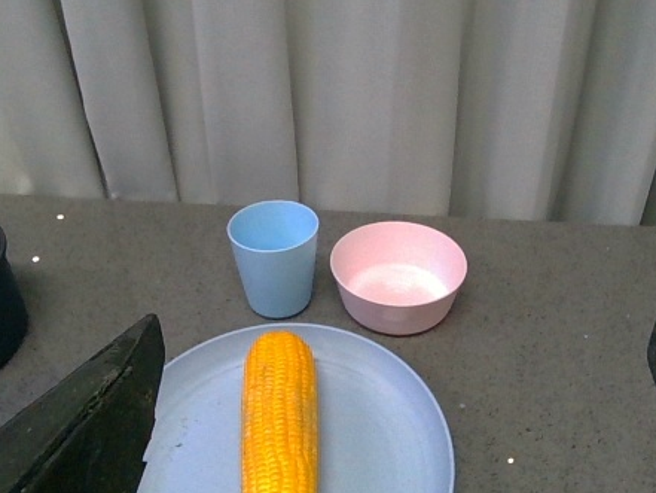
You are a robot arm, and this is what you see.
Operator: can u tell if the corn is left or right of gripper
Robot: left
Operator: Am I supposed to move up or down in my camera frame to point at the corn?
Robot: down
Operator: How far does the TCP still need to travel forward to reach the level of the corn?
Robot: about 0.196 metres
Operator: How much distance separates the camera from the plate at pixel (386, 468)?
Robot: about 0.390 metres
Operator: in gripper frame, up/down to the plate?
Robot: down by 0.281 metres
